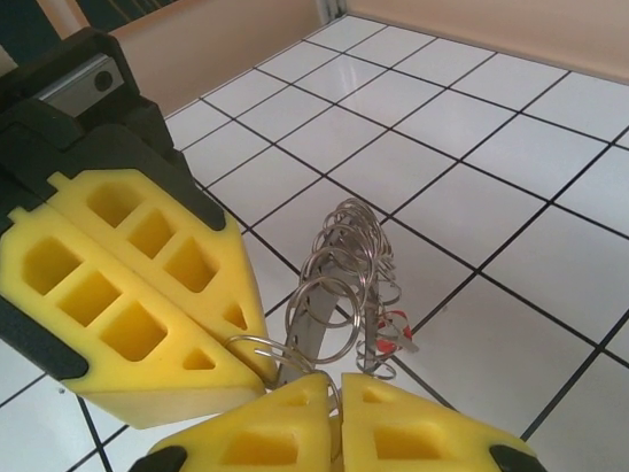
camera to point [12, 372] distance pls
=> About 403 millimeters from the camera.
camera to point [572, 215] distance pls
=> About 374 millimeters from the camera.
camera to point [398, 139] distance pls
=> About 500 millimeters from the camera.
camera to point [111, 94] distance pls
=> About 140 millimeters from the camera.
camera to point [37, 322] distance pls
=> About 92 millimeters from the camera.
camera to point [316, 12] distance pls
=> About 828 millimeters from the camera.
